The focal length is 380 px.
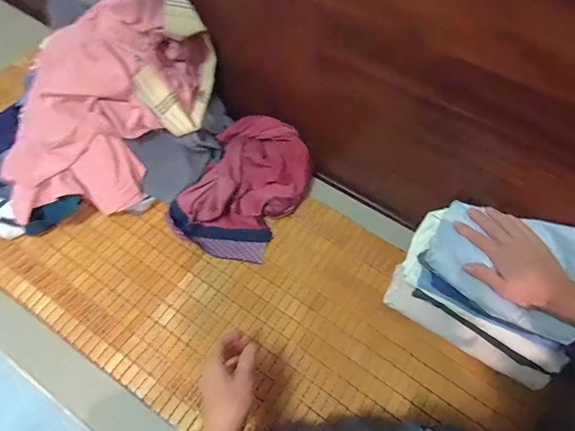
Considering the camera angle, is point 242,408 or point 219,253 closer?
point 242,408

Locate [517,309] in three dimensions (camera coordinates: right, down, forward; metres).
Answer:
(0.323, 0.133, 0.520)

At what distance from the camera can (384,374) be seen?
22.97 inches

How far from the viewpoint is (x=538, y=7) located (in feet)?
1.344

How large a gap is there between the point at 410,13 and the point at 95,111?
0.489 metres

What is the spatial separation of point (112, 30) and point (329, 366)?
642 millimetres

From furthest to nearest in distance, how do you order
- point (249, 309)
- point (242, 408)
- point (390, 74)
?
1. point (249, 309)
2. point (390, 74)
3. point (242, 408)

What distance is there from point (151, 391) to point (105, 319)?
141 millimetres

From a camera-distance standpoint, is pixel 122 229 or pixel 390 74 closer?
pixel 390 74

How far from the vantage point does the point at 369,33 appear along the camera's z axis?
0.531 m

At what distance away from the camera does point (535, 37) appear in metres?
0.429

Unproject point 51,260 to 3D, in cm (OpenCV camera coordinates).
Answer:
(-41.1, 8.1, 65.1)

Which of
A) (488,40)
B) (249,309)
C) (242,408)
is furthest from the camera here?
(249,309)

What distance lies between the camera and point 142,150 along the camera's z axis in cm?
68.1

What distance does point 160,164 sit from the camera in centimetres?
70.0

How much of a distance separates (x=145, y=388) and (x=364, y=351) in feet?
1.132

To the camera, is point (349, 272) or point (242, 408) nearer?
point (242, 408)

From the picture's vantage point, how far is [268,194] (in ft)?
2.331

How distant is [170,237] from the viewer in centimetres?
69.3

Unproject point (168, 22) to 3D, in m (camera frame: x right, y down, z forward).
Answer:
(-0.197, -0.317, 0.651)

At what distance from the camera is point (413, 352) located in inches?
23.68

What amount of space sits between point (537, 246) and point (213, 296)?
51.0cm

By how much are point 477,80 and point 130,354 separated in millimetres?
624
